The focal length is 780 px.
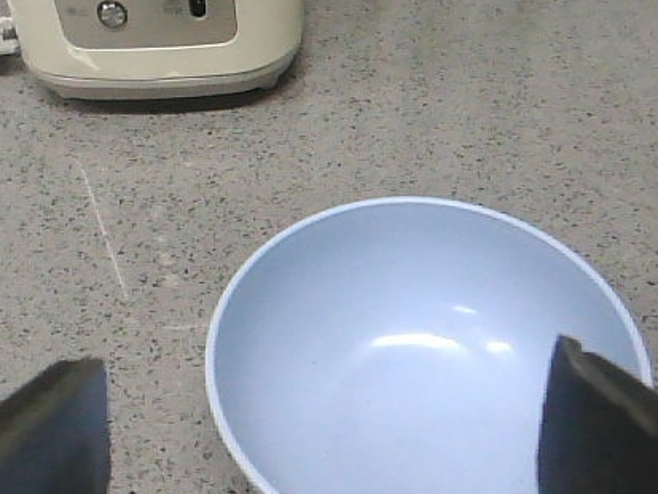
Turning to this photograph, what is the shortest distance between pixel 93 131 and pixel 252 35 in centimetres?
9.9

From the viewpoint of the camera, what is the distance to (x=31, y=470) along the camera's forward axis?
0.279 feet

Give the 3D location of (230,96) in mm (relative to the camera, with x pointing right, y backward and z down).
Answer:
(-55, -431, -84)

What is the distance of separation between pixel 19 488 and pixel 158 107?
36.2 cm

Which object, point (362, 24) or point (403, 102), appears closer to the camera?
point (403, 102)

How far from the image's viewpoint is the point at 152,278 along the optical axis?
33.8 centimetres

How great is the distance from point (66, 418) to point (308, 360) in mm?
197

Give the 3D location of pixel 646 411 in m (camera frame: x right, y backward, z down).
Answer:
(0.035, -0.089, 0.018)

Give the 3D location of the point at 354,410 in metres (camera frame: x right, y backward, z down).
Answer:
(0.009, -0.286, 0.059)

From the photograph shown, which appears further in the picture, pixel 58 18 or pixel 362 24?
pixel 362 24

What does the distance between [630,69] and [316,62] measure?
179 millimetres

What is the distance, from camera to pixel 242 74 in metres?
0.401

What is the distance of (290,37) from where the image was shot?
40.9 cm

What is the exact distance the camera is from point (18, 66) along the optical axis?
1.484 feet

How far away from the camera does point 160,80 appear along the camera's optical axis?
396 mm

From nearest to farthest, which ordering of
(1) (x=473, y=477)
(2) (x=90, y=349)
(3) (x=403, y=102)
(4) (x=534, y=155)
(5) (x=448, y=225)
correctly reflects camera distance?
(1) (x=473, y=477) < (5) (x=448, y=225) < (2) (x=90, y=349) < (4) (x=534, y=155) < (3) (x=403, y=102)

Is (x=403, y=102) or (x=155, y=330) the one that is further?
(x=403, y=102)

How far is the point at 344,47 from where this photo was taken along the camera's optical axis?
0.465 meters

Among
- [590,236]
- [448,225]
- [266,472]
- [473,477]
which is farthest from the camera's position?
[590,236]

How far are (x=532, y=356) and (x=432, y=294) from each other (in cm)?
4.3

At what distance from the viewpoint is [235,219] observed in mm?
363

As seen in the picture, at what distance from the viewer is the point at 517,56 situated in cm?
45.7

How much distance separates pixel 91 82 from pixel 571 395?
0.347 m
